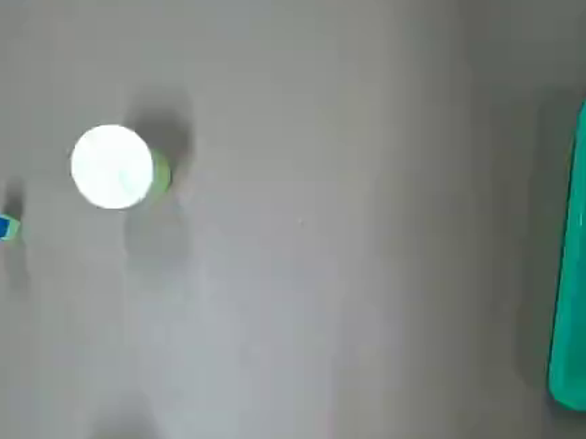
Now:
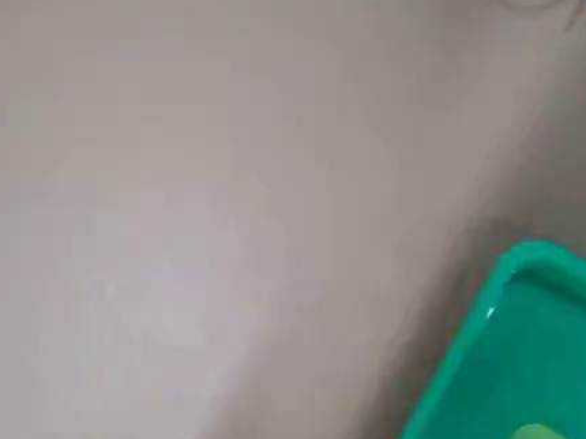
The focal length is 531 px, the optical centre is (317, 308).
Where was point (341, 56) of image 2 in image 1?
[379, 12]
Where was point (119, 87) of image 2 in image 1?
[210, 119]
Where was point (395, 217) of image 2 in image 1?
[476, 123]
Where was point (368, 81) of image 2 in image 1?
[409, 22]
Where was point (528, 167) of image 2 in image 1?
[569, 33]
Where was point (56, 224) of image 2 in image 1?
[204, 251]
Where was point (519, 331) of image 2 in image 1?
out of view
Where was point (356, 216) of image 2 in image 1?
[444, 137]
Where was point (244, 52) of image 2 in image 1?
[299, 45]
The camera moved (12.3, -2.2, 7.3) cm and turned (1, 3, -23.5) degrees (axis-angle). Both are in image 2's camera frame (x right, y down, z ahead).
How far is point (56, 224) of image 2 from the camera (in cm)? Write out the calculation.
In image 1: (204, 251)
Lens distortion: small
Without the rotation = (204, 251) rotated by (-1, -3, 23.5) degrees = (206, 213)
Disparity in x = 206 - 56 = 150 px
Pixels from centre = 206 - 317 = -111 px
Depth = (focal length · move right - pixels from centre · move ahead) / disparity = (531 · 12.3 - (-111) · 7.3) / 150 = (6531.3 - (-810.3)) / 150 = 7341.6 / 150 = 48.9 cm
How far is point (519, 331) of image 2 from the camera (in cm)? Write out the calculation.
In image 1: out of view, so can't triangulate
Estimated depth ≈ 48.3 cm
